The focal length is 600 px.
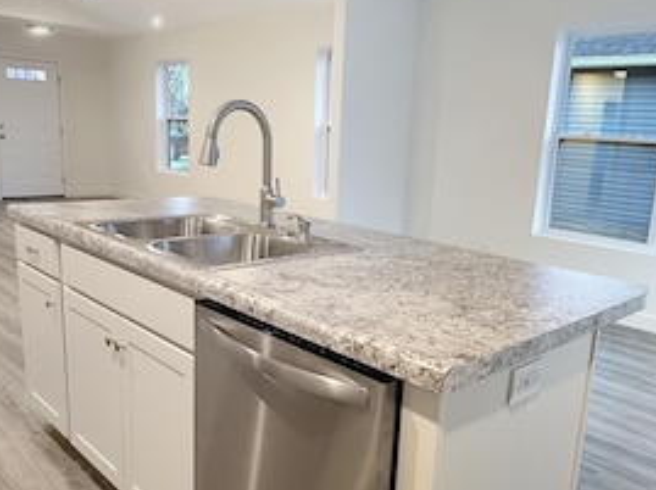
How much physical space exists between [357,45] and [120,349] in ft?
13.1

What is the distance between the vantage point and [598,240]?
4540mm

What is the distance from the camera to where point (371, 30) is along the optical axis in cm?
526

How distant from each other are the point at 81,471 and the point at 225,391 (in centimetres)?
125

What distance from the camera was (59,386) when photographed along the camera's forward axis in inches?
90.7

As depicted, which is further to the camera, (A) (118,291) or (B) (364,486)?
(A) (118,291)

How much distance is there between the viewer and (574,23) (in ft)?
14.8

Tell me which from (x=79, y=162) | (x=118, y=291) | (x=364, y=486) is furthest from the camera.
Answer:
(x=79, y=162)

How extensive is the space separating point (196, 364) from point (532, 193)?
3.94 meters

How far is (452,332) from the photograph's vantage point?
109cm

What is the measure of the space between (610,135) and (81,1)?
268 inches

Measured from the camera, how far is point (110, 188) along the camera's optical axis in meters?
10.3

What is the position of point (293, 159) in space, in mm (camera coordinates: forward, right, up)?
(6787, -346, 918)

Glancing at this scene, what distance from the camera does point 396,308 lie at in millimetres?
1235

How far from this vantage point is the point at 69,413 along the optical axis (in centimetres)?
226

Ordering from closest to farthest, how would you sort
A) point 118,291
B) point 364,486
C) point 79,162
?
point 364,486 < point 118,291 < point 79,162

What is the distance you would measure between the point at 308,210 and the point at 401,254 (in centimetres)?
476

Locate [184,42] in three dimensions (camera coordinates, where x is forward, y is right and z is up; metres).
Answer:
(8.24, -1.86, 2.64)

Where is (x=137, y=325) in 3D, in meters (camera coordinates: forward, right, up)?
(1.74, -0.53, -0.24)

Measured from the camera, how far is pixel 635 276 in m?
4.26

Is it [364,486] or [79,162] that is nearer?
[364,486]

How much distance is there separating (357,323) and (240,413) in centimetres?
40

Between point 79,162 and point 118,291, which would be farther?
point 79,162
